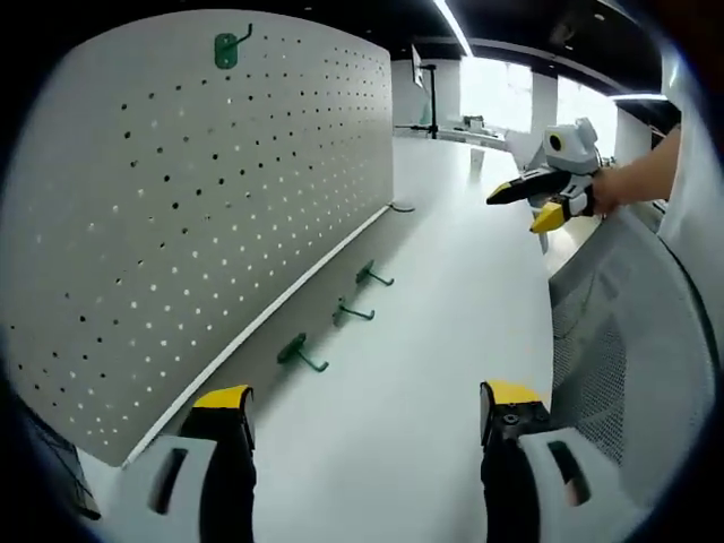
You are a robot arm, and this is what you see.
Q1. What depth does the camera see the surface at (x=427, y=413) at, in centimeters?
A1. 18.9 centimeters

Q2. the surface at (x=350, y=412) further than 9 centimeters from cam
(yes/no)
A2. yes

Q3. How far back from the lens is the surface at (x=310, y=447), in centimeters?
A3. 16.8 centimeters

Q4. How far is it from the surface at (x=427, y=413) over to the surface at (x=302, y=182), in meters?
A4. 0.297 meters

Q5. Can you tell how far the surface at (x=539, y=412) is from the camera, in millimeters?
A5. 63 millimeters

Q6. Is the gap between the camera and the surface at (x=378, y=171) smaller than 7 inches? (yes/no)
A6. no

